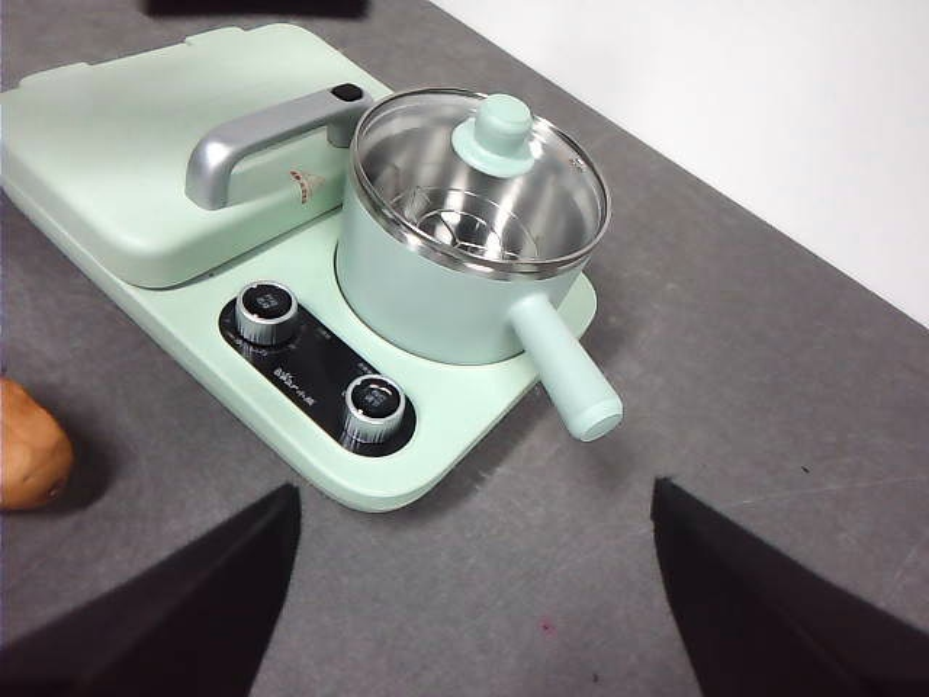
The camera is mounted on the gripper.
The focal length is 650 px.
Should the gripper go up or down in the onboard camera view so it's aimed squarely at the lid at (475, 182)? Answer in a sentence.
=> Camera frame says up.
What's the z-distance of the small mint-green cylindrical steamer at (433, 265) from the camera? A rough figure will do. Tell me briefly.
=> Approximately 13 inches.
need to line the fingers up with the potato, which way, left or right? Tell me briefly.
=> Left!
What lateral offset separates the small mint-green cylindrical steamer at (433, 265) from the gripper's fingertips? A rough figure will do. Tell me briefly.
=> About 1 inch left.
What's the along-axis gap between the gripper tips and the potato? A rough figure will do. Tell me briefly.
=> 7 inches in the pointing direction.
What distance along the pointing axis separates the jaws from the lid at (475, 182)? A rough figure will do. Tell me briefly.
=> 11 inches along the approach axis.
